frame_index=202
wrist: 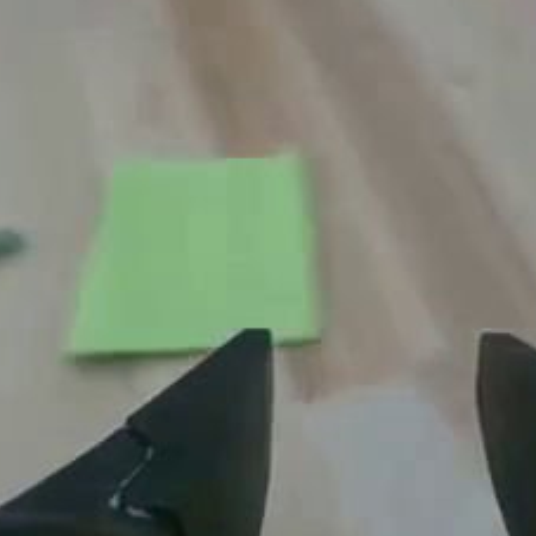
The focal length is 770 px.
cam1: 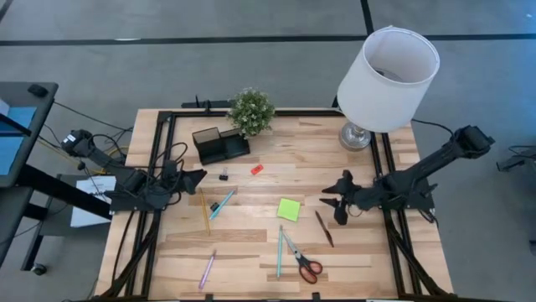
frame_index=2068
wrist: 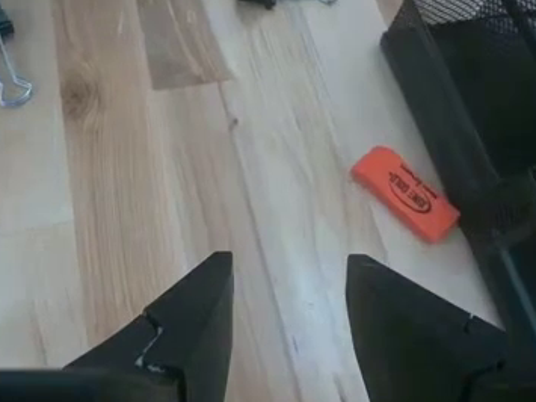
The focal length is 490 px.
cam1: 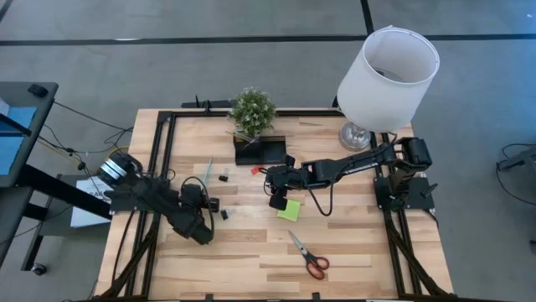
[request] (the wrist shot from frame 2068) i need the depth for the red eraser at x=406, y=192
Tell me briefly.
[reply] It's about 22.6 centimeters away.
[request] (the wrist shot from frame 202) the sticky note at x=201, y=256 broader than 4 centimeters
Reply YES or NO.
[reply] YES
